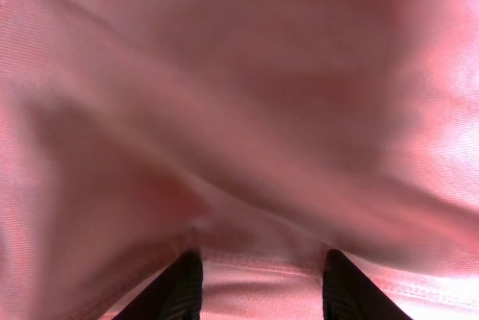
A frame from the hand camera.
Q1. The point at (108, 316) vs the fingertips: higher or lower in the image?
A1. Lower

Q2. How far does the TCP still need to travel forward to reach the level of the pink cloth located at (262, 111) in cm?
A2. 1.1 cm

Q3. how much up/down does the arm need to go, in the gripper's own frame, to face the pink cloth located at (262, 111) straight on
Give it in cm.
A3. Up by 4.2 cm

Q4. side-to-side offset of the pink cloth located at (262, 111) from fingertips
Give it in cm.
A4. Right by 0.3 cm

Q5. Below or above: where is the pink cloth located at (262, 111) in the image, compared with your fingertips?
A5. Above

